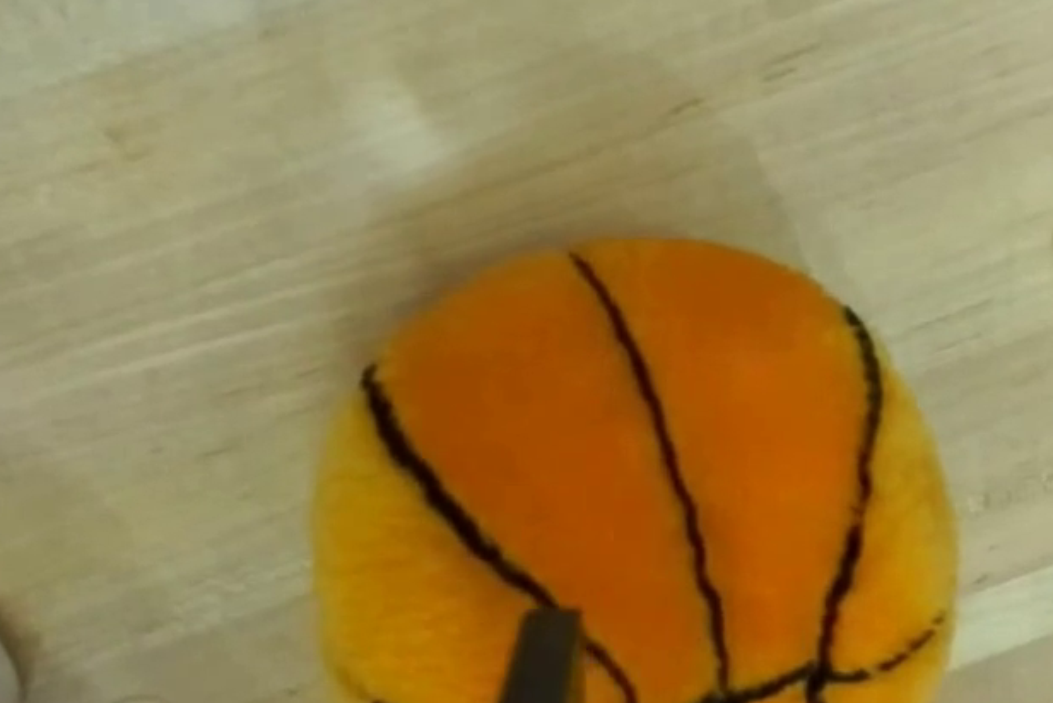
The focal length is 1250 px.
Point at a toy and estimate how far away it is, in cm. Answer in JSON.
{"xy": [631, 452], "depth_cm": 22.3}
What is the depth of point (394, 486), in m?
0.226
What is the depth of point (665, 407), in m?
0.226
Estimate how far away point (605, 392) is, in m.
0.226
